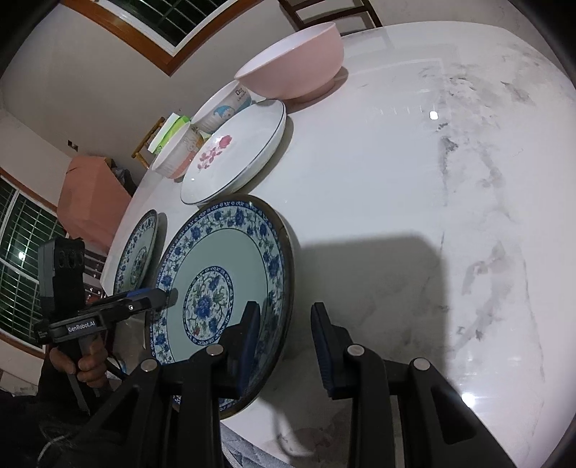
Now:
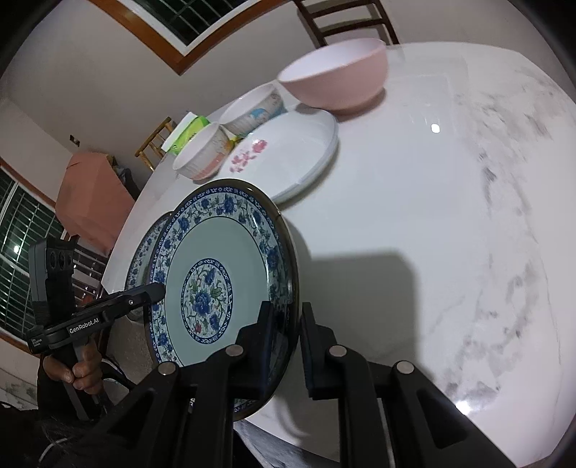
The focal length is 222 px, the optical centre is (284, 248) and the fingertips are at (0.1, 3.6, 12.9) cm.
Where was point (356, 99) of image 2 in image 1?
[310, 86]
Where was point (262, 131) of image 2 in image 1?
[226, 127]
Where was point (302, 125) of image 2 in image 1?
[258, 117]
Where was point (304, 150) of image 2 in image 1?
[259, 140]
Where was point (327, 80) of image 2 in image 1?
[272, 70]
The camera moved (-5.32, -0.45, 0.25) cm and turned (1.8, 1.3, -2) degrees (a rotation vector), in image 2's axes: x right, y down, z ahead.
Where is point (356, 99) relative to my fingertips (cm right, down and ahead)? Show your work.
Same point in image 1: (310, 86)
Lens distortion: too large to triangulate
Depth ≈ 20.1 cm
Right of the camera ≈ 8.2 cm
Down from the camera ≈ -17.0 cm
Offset = (right, down, depth) - fingertips = (8.2, -17.0, 20.1) - (0.1, 3.6, 12.9) = (8.1, -20.6, 7.2) cm
Between the fingers? no
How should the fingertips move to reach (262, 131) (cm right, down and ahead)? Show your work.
Same point in image 1: (226, 127)
Lens distortion: too large to triangulate
Depth ≈ 29.0 cm
Right of the camera ≈ -3.1 cm
Down from the camera ≈ -17.2 cm
Offset = (right, down, depth) - fingertips = (-3.1, -17.2, 29.0) - (0.1, 3.6, 12.9) = (-3.2, -20.8, 16.1) cm
Between the fingers? no
